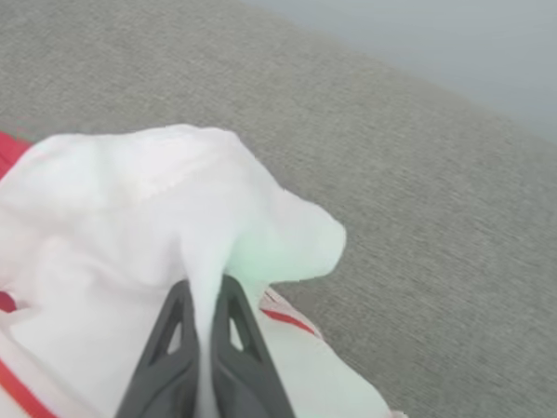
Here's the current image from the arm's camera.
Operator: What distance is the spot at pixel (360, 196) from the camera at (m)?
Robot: 0.249 m
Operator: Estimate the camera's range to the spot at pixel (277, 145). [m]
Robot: 0.256 m
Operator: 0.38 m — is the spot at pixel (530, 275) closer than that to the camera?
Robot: yes
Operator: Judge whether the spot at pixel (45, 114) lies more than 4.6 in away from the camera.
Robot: yes
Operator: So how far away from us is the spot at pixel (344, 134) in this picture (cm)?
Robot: 26.9 cm
